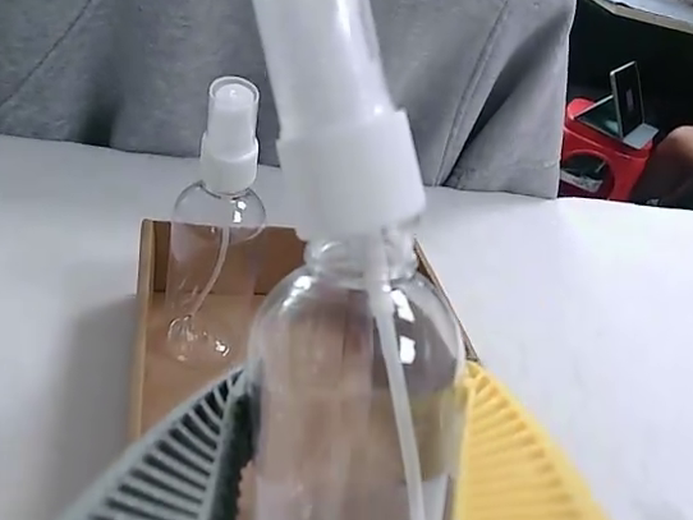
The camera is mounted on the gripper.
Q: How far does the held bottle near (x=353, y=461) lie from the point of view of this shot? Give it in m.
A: 0.107 m
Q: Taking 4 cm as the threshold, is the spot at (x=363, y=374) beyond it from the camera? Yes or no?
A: Yes
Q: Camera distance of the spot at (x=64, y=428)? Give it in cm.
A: 31.6 cm
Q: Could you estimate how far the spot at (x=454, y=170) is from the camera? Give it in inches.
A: 25.2 in
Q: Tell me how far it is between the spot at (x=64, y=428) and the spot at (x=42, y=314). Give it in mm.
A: 87 mm
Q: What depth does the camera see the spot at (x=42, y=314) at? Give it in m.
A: 0.367 m
